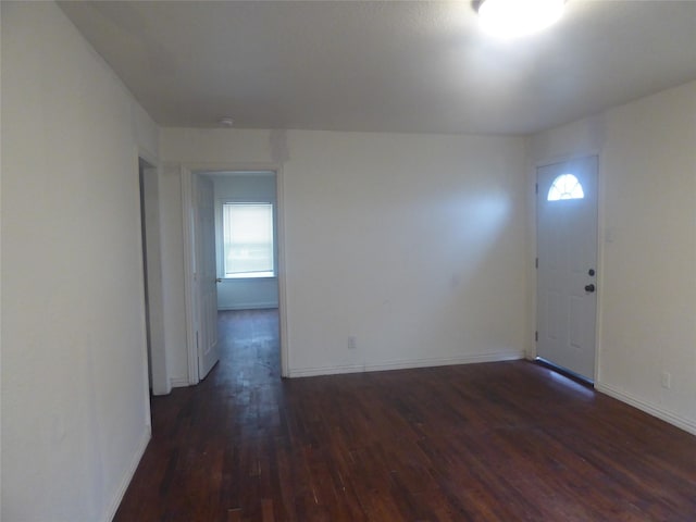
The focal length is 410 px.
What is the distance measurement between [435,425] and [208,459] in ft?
5.20

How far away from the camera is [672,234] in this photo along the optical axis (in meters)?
2.97

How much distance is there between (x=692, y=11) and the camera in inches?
73.7

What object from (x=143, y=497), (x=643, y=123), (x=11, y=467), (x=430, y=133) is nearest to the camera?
(x=11, y=467)

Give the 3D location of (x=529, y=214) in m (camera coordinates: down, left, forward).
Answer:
(-0.50, -1.94, 4.45)

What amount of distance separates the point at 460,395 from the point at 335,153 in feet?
8.27

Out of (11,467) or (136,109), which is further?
(136,109)

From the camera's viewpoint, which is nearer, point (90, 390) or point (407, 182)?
point (90, 390)

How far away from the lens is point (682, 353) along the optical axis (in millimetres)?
2916

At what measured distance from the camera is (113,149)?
2393 millimetres

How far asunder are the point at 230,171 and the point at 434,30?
8.03 feet

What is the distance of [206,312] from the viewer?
4.22m

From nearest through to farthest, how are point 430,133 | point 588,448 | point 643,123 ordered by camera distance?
point 588,448, point 643,123, point 430,133

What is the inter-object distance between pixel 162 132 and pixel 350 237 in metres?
1.98

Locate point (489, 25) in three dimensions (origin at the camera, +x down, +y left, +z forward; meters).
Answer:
(-1.07, -0.65, 1.89)

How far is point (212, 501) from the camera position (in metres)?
2.20

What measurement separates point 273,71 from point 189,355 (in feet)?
8.74

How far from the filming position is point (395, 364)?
430cm

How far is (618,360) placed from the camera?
11.3ft

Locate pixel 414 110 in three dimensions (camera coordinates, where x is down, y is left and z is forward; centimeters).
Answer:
(-122, -54, 336)

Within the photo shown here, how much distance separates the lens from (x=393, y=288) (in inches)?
168

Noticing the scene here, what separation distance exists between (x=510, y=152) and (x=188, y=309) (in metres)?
3.64

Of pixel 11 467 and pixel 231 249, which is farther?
pixel 231 249
